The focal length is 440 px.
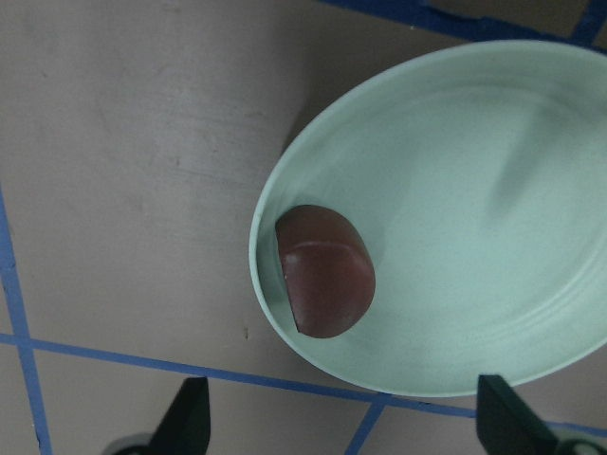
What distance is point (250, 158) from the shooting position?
20.3 centimetres

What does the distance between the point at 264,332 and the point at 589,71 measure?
209mm

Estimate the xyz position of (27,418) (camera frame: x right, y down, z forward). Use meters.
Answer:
(-0.214, 0.146, 0.332)

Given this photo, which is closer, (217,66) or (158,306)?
(217,66)

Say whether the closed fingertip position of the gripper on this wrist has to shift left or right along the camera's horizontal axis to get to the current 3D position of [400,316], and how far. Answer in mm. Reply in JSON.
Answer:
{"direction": "right", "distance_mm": 42}

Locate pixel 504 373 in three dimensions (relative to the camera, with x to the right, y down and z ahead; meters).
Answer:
(0.114, 0.086, 0.254)

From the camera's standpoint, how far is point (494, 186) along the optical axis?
205 mm

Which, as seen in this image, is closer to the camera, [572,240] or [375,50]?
[375,50]

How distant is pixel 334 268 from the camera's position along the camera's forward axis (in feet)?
0.62

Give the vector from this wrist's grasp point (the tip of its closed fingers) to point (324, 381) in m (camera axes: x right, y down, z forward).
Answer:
(0.000, 0.046, 0.136)

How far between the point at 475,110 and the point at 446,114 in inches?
0.48

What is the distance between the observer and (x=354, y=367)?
25.5 centimetres

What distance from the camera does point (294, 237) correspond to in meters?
0.19

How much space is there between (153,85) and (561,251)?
8.37 inches

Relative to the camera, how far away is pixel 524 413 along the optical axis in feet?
0.39

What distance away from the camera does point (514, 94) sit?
0.584 feet

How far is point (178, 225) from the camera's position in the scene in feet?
0.74

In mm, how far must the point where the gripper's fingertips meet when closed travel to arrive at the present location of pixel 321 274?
48

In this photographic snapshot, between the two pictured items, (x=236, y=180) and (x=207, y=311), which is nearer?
(x=236, y=180)

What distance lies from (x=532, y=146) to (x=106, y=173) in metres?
0.20

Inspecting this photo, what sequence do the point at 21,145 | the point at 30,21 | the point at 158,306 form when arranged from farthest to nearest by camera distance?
the point at 158,306 > the point at 21,145 > the point at 30,21

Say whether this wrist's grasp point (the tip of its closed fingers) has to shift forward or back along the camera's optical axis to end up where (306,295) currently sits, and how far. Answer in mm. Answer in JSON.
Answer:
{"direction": "forward", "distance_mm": 34}

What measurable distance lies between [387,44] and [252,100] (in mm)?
60

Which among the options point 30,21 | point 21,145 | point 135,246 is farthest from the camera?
point 135,246

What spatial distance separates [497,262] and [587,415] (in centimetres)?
17.6

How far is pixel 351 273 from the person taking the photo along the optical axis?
0.19m

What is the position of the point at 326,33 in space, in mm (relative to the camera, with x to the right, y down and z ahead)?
(7, -75, 171)
